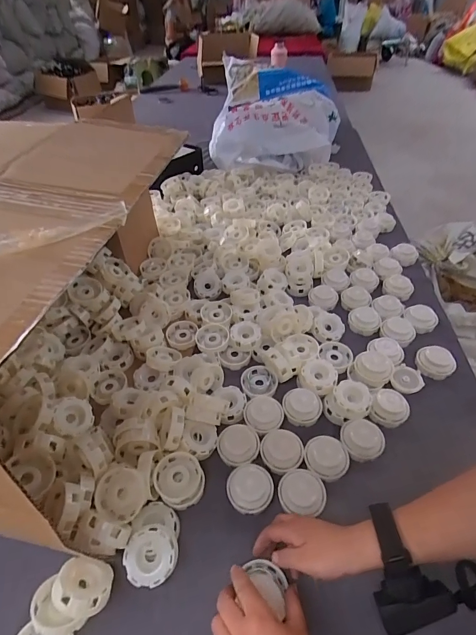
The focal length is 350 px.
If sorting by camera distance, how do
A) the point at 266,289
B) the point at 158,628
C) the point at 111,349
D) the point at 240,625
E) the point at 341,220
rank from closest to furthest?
the point at 240,625 < the point at 158,628 < the point at 111,349 < the point at 266,289 < the point at 341,220

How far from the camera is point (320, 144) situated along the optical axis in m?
1.23

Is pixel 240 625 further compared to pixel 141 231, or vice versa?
pixel 141 231

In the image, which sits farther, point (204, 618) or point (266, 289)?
point (266, 289)

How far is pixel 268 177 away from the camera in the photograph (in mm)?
1162

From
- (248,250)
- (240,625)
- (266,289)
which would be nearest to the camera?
(240,625)

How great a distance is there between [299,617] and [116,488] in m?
0.26

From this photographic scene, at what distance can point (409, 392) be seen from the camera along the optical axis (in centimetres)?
60.3

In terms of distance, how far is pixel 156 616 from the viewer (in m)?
0.42

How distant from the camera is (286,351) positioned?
629 mm

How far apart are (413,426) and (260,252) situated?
0.49m

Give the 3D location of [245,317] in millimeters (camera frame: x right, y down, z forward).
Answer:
(15, 0, 718)

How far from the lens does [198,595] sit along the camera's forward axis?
435mm

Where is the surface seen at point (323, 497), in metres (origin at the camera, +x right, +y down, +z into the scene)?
(0.117, 0.247, 0.483)

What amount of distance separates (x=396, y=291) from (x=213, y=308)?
40.1 cm

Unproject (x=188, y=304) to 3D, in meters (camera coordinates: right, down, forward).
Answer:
(-0.108, -0.029, 0.773)

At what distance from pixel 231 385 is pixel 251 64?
1.45 m

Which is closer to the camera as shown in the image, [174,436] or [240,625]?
[240,625]

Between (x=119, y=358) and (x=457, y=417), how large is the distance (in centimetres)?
60.3

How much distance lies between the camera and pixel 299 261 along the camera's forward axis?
82.1 cm

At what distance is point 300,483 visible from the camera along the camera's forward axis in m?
0.49

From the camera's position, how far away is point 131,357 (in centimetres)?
68.5

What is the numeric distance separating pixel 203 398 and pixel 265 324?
223 millimetres
